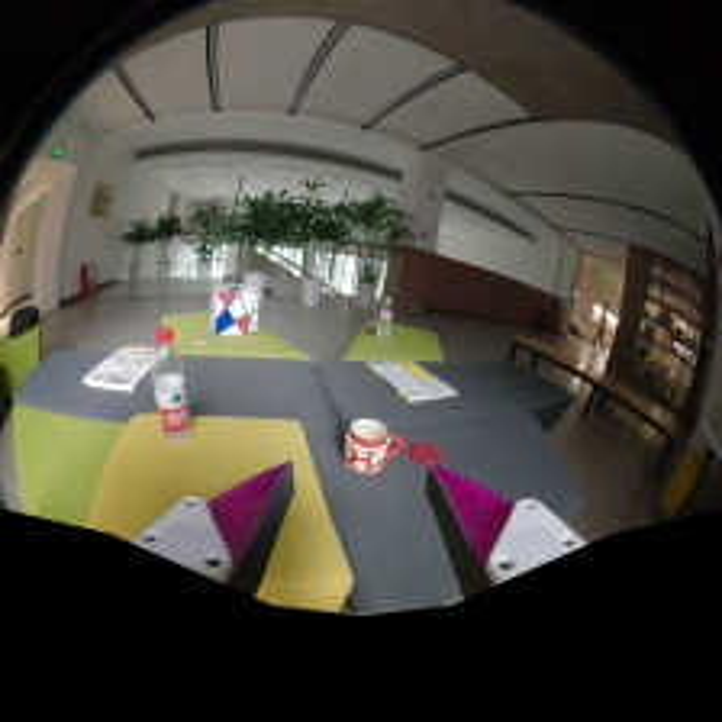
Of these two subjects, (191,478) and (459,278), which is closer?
(191,478)

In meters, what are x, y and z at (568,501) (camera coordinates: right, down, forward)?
(0.523, 0.356, 0.488)

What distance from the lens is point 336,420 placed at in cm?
74.1

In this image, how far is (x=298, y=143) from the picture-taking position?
13.644 feet

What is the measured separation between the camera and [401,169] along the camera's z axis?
502.6 cm

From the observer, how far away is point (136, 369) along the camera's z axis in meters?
0.72

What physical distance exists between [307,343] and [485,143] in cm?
387.9

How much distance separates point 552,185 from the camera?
3315 mm

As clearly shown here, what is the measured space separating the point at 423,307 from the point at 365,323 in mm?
1872

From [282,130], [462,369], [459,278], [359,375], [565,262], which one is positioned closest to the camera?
[359,375]

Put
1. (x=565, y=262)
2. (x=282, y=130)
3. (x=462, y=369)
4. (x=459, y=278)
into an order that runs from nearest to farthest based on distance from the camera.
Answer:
(x=462, y=369) < (x=282, y=130) < (x=459, y=278) < (x=565, y=262)

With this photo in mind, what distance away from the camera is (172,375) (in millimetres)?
412

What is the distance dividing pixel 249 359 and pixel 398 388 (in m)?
0.56

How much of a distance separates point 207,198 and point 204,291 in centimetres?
468.8

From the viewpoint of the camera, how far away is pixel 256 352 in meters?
1.07

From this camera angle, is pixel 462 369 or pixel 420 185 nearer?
pixel 462 369

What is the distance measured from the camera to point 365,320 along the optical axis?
3.98 m

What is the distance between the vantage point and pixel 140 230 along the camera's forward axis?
421.0cm

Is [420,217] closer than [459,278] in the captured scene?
Yes

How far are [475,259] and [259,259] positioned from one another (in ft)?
23.90

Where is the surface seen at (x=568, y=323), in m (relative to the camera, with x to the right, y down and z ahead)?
(6.875, -1.197, 7.409)

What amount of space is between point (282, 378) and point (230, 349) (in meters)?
0.31

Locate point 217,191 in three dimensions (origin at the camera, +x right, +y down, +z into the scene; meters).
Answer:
(-4.427, -5.175, 6.656)
